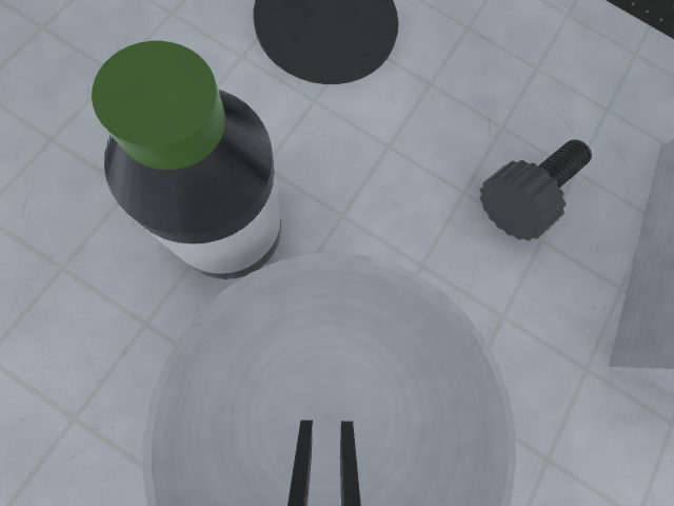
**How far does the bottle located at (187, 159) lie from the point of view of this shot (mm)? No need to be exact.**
110

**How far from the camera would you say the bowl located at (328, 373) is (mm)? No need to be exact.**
195

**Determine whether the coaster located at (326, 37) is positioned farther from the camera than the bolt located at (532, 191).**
Yes.

